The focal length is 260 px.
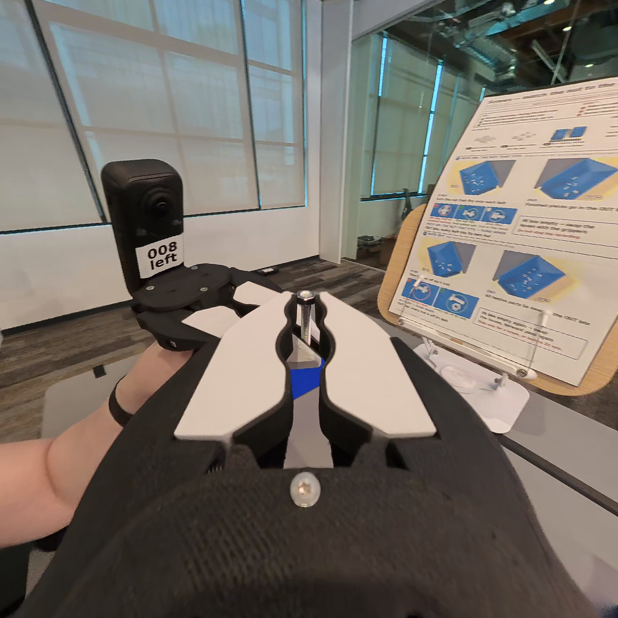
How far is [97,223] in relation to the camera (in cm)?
223.1

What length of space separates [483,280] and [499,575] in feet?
1.505

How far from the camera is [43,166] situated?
76.50 inches

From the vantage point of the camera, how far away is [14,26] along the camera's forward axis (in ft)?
5.474

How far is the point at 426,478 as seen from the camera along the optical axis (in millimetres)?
55

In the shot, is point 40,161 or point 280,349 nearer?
point 280,349

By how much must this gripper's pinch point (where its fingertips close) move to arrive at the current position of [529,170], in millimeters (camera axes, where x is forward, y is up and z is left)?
(247, 203, -335)

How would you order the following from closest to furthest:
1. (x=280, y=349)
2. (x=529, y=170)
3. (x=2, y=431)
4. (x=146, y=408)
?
(x=146, y=408) < (x=280, y=349) < (x=529, y=170) < (x=2, y=431)

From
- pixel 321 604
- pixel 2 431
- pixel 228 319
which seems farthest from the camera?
pixel 2 431

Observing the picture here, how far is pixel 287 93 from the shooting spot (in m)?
2.898

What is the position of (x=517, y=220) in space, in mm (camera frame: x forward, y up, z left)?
(389, 133, -312)

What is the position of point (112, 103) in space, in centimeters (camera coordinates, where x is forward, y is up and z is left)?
(206.9, 164.0, 156.5)

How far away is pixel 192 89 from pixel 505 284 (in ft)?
10.130

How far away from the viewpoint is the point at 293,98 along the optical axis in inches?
116.41

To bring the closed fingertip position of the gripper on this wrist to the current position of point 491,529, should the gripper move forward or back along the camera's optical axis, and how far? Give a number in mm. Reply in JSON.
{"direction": "back", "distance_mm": 100}

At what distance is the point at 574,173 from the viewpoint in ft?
1.169

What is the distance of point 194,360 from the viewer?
3.38 inches

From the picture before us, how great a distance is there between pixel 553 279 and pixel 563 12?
580.0cm

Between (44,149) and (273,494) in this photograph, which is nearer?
(273,494)

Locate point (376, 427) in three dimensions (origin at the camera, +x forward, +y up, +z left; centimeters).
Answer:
(6.5, -3.0, -1.7)

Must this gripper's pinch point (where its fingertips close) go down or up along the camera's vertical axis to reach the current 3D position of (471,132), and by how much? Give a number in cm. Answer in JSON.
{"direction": "up", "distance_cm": 31.1}

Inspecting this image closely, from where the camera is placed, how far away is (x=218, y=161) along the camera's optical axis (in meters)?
2.692

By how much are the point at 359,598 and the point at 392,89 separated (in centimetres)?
523.4

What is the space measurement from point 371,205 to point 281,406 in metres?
4.770

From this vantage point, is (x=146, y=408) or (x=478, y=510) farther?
(x=146, y=408)

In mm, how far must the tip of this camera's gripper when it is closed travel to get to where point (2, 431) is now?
1986

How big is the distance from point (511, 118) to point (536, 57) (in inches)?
255.22
